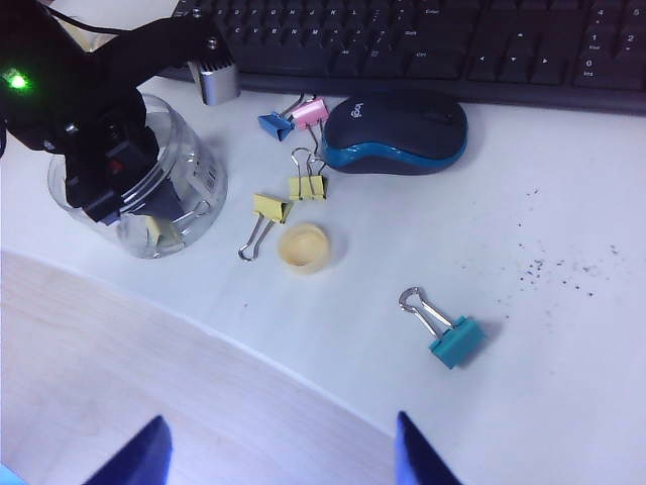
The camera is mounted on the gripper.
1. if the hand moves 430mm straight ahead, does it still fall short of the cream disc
no
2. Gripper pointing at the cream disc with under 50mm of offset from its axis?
no
